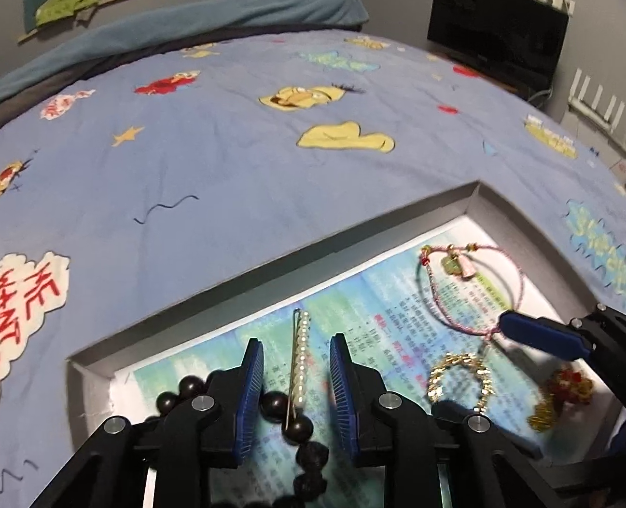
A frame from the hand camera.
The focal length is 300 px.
Please report how much more distance separates the camera from the surface at (193, 74) than from the surface at (273, 320). Report lengths in inches. approx. 12.0 inches
Relative to the camera, is the surface at (306, 253) nearer than the surface at (373, 161)? Return a boolean. true
please estimate depth for the surface at (361, 60)
Report lengths in inches. approx. 21.2 inches
